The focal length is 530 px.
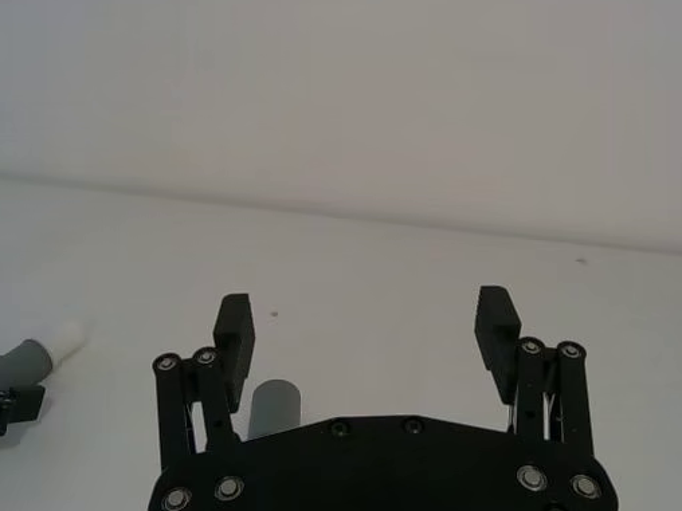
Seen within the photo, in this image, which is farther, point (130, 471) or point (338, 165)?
point (338, 165)

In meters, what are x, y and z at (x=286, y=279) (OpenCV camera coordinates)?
(-0.041, 0.018, 0.401)

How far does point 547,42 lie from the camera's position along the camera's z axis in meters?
0.357

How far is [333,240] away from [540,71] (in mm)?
204

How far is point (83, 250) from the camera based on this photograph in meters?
0.438

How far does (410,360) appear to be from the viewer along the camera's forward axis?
320 mm

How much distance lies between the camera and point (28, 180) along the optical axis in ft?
1.784

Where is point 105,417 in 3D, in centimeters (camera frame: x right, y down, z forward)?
(-13.4, 9.2, 30.2)

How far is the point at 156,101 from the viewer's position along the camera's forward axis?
1.511ft

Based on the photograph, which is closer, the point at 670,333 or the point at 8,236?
the point at 670,333

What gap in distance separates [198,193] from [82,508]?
308 mm

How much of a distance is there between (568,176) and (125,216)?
0.381 m

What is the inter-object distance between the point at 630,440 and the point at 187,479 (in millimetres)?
237

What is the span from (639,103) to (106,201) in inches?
18.02

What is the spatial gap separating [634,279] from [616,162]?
0.294 ft

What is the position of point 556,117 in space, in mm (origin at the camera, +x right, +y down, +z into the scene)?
(159, -102, 384)

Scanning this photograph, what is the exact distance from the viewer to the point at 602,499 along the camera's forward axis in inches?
3.93

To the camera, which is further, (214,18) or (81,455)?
(214,18)

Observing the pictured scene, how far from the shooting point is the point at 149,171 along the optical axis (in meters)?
0.505

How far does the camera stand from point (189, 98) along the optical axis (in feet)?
1.478

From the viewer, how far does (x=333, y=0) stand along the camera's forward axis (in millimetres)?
375
